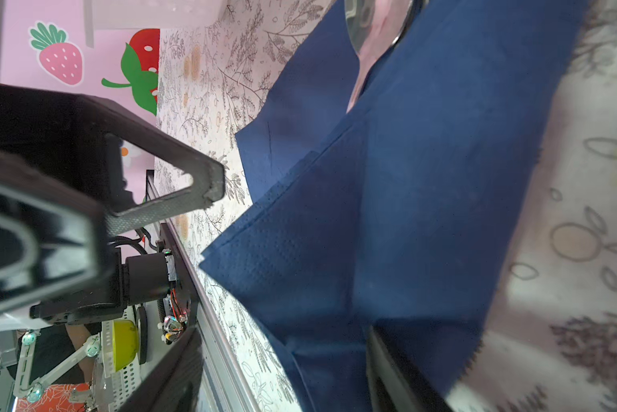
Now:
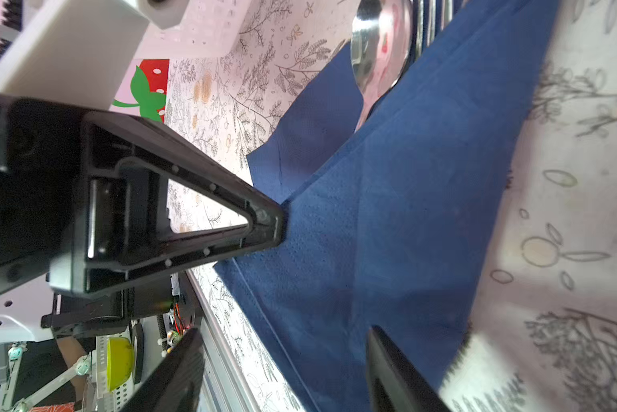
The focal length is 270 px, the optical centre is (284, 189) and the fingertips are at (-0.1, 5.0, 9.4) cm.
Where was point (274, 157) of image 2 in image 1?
[264, 135]
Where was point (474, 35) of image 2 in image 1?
out of view
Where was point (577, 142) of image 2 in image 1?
out of view
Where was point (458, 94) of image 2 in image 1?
[475, 42]
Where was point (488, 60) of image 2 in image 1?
out of view
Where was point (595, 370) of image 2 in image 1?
out of view
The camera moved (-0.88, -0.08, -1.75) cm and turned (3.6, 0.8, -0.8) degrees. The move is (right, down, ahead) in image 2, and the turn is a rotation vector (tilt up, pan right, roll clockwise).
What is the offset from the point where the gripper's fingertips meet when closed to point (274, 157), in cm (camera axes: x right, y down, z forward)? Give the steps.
Match in image 1: (264, 135)
Lens distortion: small
With the camera's turn undone = (264, 135) rotated by (-3.6, -0.8, 0.8) degrees = (261, 152)
Shift in x = 261 - 274 = -13 px
Pixels from centre = 261 - 284 = -23 px
Depth = (focal length × move right - pixels from centre × move ahead) / shift = (270 × (-0.88) - (-23) × (-1.75)) / (-13) = (-237.6 - 40.25) / (-13) = -277.85 / (-13) = 21.4 cm
Right of the camera ≈ -0.8 cm
Down from the camera ≈ -2.3 cm
From the fingertips = (right, down, depth) - fingertips = (-0.8, -2.3, 21.4) - (-0.1, 5.0, 9.4) = (-0.7, -7.3, 12.0) cm
Between the fingers? no
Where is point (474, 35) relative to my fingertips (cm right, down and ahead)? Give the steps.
Match in image 1: out of view, so can't triangulate
Depth ≈ 9.5 cm
Right of the camera ≈ 6.7 cm
Down from the camera ≈ -5.1 cm
From the fingertips = (right, down, depth) - fingertips = (6.7, -5.1, 9.5) - (-0.1, 5.0, 9.4) = (6.8, -10.1, 0.1) cm
Between the fingers? no
